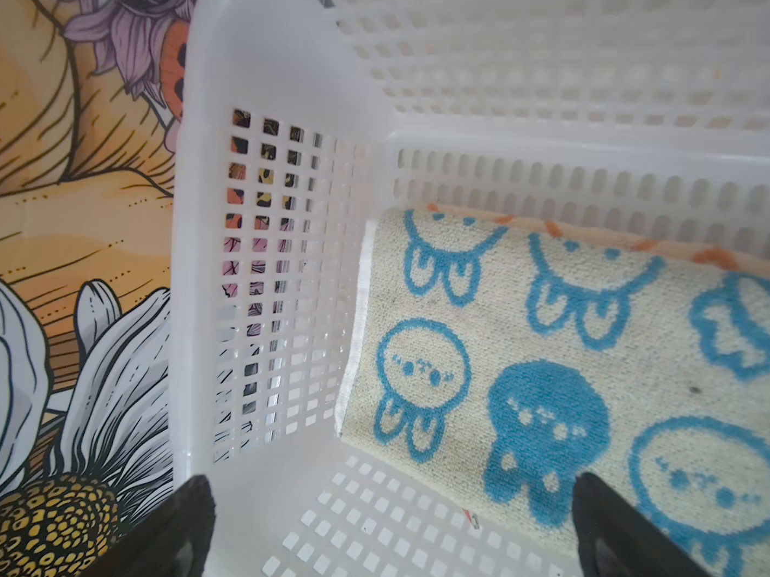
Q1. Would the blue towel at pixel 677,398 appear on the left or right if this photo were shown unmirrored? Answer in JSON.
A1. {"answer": "right"}

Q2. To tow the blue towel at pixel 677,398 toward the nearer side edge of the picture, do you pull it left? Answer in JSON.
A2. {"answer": "no"}

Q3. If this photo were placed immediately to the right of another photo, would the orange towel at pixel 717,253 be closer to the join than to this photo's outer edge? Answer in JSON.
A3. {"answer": "no"}

